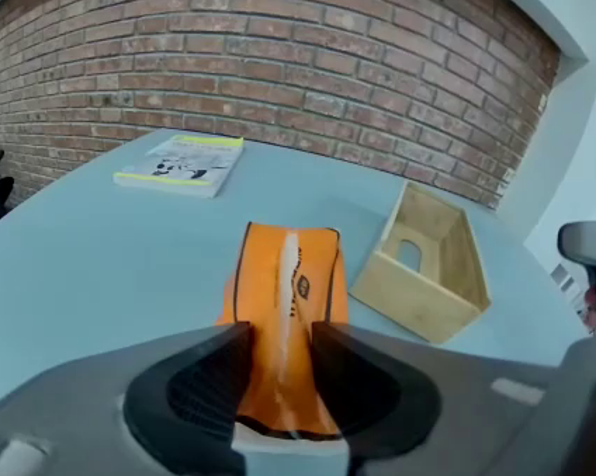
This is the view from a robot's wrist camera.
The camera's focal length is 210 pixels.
Query: Which is at less depth: pixel [328, 343] or pixel [175, 284]? Reply in plain English.
Result: Of pixel [328, 343] and pixel [175, 284], the shallower in depth is pixel [328, 343].
Query: Which is at less depth: pixel [473, 132] or pixel [235, 173]? Reply in plain English.
Result: Of pixel [473, 132] and pixel [235, 173], the shallower in depth is pixel [235, 173].
Query: Which is at less depth: pixel [349, 343] or pixel [139, 302]? Reply in plain English.
Result: Of pixel [349, 343] and pixel [139, 302], the shallower in depth is pixel [349, 343].
Query: Can you estimate how far pixel [349, 343] is from pixel [94, 247]? Round it. Reply in plain English.
Result: A string stretched from pixel [94, 247] to pixel [349, 343] would measure 0.29 metres.
Query: At what distance from the camera does pixel [94, 247] appear? Round it. Reply in plain English.
Result: In this image, the depth of pixel [94, 247] is roughly 0.19 metres.
